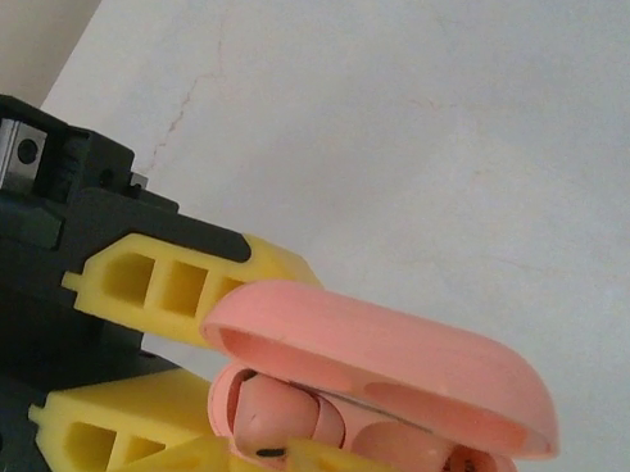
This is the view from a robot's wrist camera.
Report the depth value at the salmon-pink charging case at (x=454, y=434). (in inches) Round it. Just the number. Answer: 3
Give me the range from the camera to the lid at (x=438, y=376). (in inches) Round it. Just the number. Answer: 3
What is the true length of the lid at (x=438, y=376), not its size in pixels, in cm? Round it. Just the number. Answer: 5
